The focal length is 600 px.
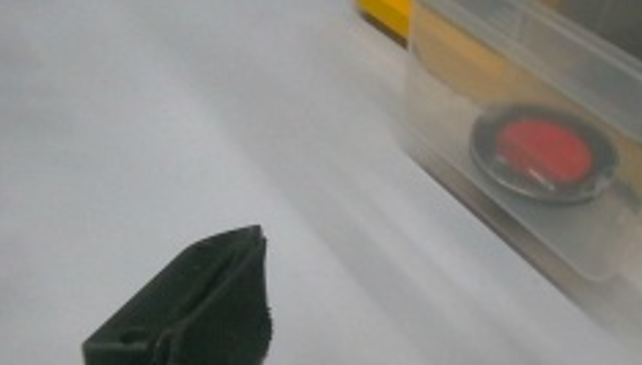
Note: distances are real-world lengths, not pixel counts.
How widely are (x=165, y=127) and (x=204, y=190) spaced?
0.050m

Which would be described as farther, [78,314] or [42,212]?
[42,212]

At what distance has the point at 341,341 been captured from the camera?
8.08 inches

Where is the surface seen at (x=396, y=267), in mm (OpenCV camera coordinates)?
(30, 33, 232)

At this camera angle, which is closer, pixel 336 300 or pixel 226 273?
pixel 226 273

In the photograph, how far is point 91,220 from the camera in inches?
9.84

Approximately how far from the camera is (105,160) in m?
0.278

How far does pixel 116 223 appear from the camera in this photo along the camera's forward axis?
24.9cm

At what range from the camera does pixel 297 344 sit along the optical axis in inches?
8.07

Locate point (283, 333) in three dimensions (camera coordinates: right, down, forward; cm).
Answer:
(-1.2, 5.3, 20.8)

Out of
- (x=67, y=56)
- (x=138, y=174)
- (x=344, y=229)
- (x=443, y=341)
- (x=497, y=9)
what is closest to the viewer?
(x=497, y=9)

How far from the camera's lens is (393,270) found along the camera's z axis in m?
0.230

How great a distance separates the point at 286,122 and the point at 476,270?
0.407 ft

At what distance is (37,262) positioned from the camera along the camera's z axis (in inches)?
9.20

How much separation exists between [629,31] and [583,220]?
0.087 m

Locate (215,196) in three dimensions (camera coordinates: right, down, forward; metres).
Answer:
(-0.043, 0.006, 0.262)

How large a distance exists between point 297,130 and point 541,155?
13.7cm

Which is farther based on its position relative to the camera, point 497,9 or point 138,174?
point 138,174

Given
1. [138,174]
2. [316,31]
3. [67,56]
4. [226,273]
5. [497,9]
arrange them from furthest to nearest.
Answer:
1. [316,31]
2. [67,56]
3. [138,174]
4. [497,9]
5. [226,273]

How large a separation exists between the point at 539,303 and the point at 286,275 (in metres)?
0.097

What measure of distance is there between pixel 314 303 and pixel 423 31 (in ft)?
0.354

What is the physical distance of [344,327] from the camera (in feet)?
0.689

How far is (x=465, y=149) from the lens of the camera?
0.745ft
